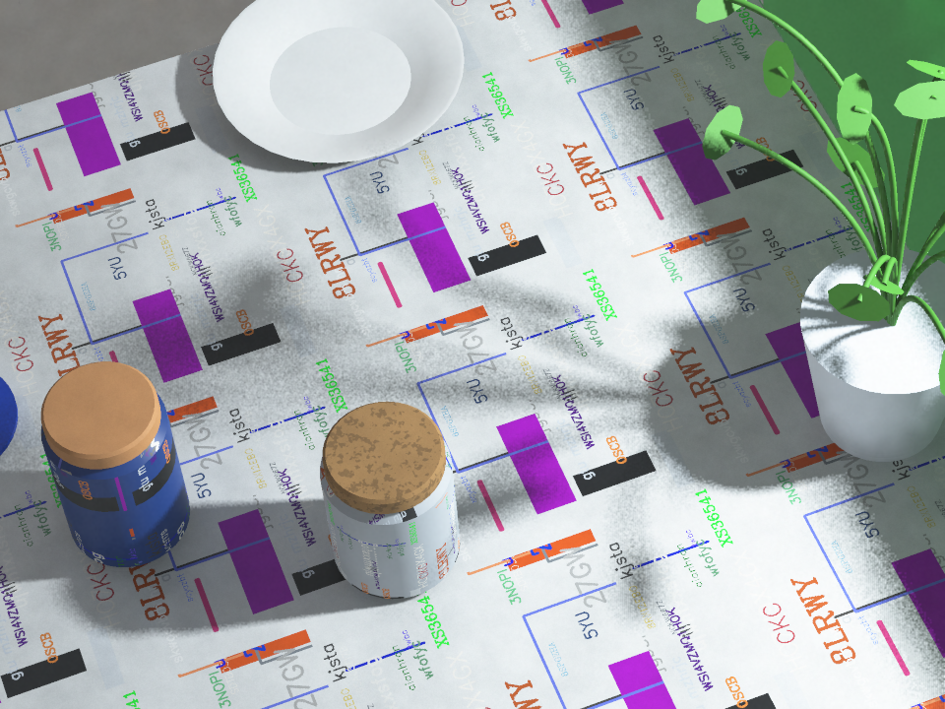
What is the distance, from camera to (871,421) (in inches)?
69.04

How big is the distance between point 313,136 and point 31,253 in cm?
21.3

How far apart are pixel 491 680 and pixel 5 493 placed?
34.8 centimetres

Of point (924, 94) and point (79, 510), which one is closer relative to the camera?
point (924, 94)

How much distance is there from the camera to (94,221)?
1.954 metres

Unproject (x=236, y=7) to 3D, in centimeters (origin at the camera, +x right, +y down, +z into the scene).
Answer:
(-25.1, -36.9, 298.7)

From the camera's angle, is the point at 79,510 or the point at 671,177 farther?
the point at 671,177

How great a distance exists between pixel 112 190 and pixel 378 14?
0.237 m

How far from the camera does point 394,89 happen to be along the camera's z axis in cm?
200.4

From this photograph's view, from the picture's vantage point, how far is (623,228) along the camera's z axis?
1.926 m

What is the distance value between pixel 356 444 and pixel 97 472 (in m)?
0.157

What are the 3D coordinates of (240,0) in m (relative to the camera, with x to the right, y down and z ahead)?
(-0.247, -0.377, 2.993)

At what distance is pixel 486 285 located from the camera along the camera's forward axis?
190.4 cm

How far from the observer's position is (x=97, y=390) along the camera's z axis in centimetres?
171.3

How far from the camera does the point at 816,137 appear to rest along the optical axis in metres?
1.963

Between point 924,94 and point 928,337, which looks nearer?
point 924,94

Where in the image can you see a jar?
(390, 500)

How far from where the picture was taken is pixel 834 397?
5.746 feet
